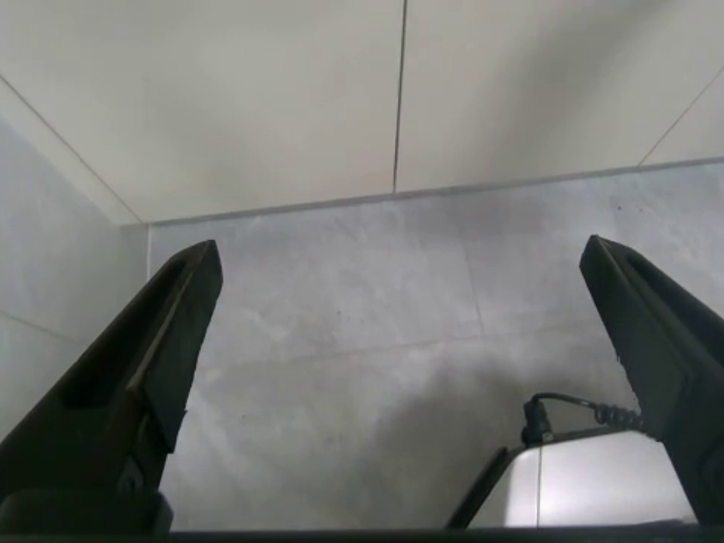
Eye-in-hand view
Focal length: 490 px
Question: Has the grey floor near (x=386, y=331) got more than 20 in of space between it and the camera? True or false?
Answer: True.

Question: What depth does the camera see the spot at pixel (x=430, y=441) at? Report lengths in inches. Roughly is fine. Reply in plain English.
Answer: The depth is 29 in.

Question: Work out which of the spot at pixel (x=269, y=91) and the spot at pixel (x=626, y=147) is closer to the camera. Reply in plain English.
Answer: The spot at pixel (x=269, y=91) sits closer.

Question: delta depth the spot at pixel (x=640, y=230) vs the spot at pixel (x=622, y=79)? Report lengths in inches. Roughly is fine. Reply in plain English.
Answer: About 11 in.

Question: How far is the spot at pixel (x=285, y=67) from where the picture was taken? Report lengths in inches. Roughly is fine. Reply in plain English.
Answer: Somewhere near 20 in.

